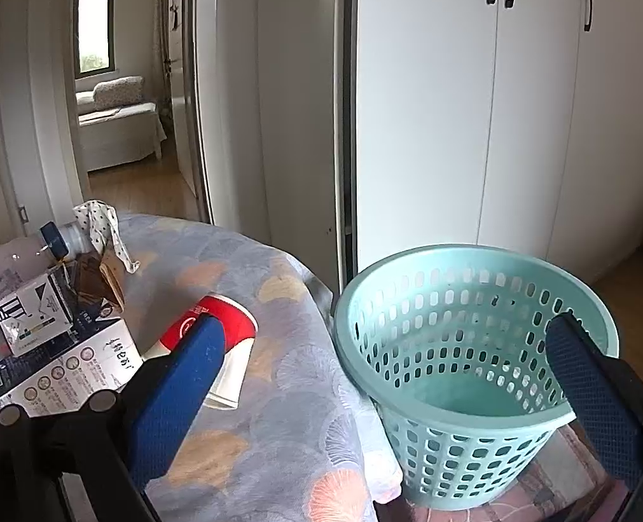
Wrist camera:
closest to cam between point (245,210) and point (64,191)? point (245,210)
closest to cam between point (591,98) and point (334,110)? point (334,110)
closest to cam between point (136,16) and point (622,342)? point (622,342)
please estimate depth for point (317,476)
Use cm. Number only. 21.0
